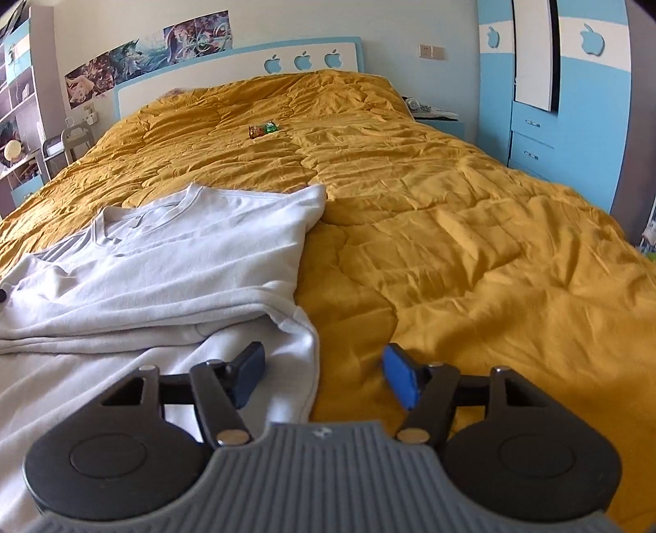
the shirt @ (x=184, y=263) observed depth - 221 millimeters
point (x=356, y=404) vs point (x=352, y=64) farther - point (x=352, y=64)
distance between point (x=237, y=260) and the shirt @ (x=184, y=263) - 52 millimeters
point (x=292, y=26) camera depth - 1299 millimeters
